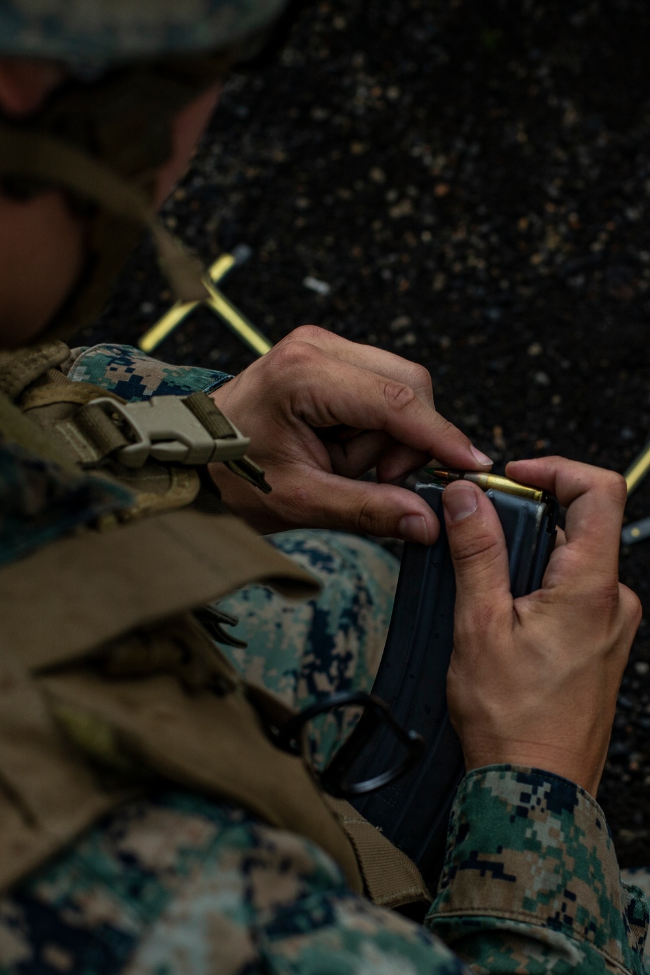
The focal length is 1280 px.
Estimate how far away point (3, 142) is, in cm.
37.3
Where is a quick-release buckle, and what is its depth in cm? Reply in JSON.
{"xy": [171, 433], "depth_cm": 50.1}
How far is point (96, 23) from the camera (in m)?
0.362
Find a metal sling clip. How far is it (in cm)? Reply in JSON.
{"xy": [339, 760], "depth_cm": 45.8}
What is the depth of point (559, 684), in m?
0.520
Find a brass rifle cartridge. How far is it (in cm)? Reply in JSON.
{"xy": [489, 483], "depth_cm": 56.4}
